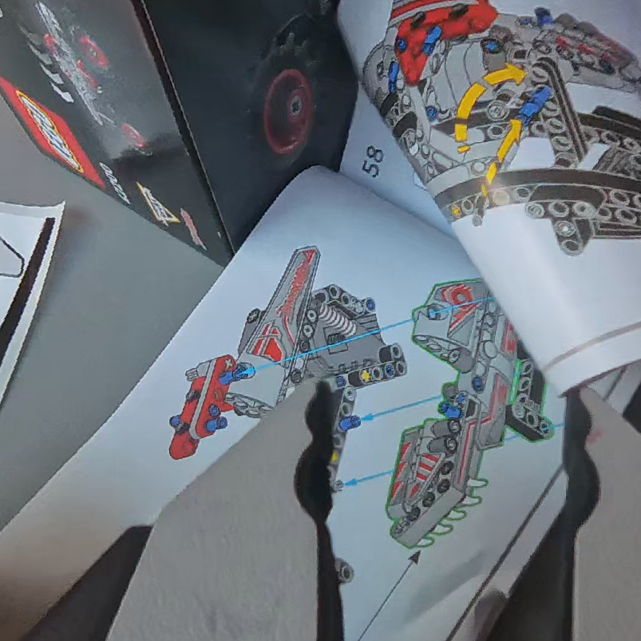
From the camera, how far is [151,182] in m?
0.217

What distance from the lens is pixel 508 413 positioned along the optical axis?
184mm

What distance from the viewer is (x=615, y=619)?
0.066 meters

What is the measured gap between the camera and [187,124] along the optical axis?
0.591 ft
